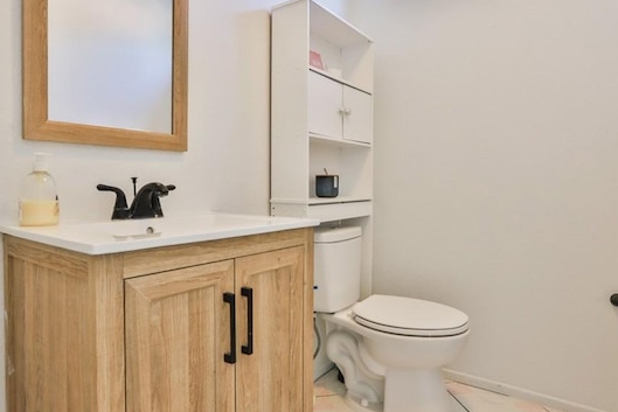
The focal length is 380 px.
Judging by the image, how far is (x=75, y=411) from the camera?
0.77 metres

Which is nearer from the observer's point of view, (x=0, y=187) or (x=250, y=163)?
(x=0, y=187)

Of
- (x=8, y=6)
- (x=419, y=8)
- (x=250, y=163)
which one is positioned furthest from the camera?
(x=419, y=8)

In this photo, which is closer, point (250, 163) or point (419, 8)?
point (250, 163)

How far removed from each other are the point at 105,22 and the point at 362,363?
1.63 meters

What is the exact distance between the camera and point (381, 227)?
2.14 meters

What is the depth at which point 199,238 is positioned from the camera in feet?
2.80

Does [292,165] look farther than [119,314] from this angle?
Yes

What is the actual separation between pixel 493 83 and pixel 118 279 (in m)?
1.78

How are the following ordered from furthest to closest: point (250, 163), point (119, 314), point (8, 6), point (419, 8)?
1. point (419, 8)
2. point (250, 163)
3. point (8, 6)
4. point (119, 314)

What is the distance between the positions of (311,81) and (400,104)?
2.28 ft

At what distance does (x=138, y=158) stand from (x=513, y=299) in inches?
67.2

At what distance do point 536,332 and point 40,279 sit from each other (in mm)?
1901

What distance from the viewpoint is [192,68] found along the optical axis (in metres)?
1.32

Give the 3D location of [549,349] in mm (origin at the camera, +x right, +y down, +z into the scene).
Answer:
(1075, 640, 1732)

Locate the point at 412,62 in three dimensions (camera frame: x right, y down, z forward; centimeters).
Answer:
(55, -76, 200)

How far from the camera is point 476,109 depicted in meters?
1.84

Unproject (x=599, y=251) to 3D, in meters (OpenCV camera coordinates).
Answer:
(1.22, 0.19, 1.60)

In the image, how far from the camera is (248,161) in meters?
1.54

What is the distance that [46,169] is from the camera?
3.10 feet

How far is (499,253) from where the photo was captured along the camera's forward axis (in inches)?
71.8

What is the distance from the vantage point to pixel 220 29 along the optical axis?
141cm

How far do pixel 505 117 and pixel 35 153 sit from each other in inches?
71.4
